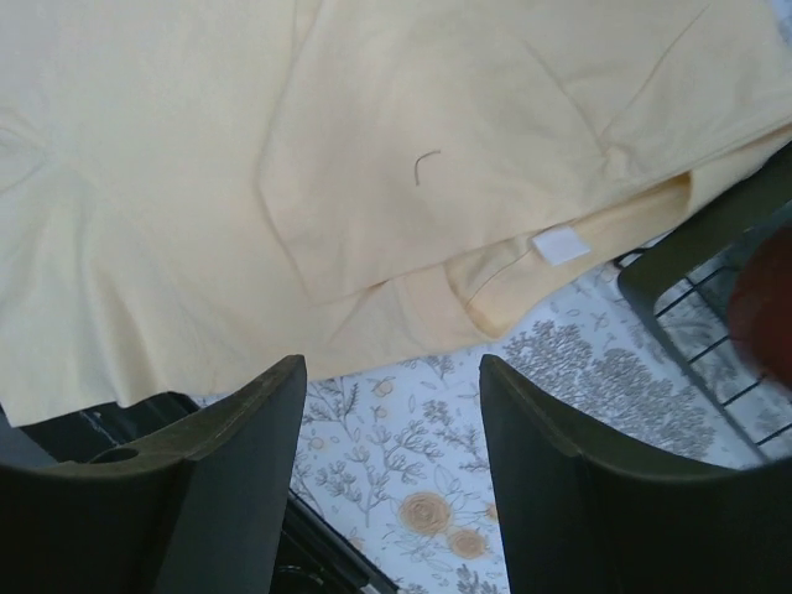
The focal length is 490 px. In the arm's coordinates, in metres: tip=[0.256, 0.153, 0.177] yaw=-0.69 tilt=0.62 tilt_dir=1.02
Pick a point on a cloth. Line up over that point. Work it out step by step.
Cloth: pixel (220, 203)
Going straight down, the gripper lands at: (420, 266)
Error right in the picture ≈ -0.127 m
Error up in the picture ≈ 0.038 m
Picture right, in the arm's axes = (cos(yaw), sin(yaw)) = (cos(-0.69), sin(-0.69)) = (0.771, -0.637)
Picture up, in the arm's axes = (-sin(yaw), cos(yaw)) = (0.637, 0.771)
Move = error right × picture right + error up × picture up = -0.127 × (0.771, -0.637) + 0.038 × (0.637, 0.771) = (-0.074, 0.110) m
New position = tip + move = (0.256, 0.153) + (-0.074, 0.110) = (0.182, 0.263) m
Distance to move = √((-0.074)² + 0.110²) = 0.133 m
Lined up already (within 0.02 m)? 0.133 ≥ 0.02, so no
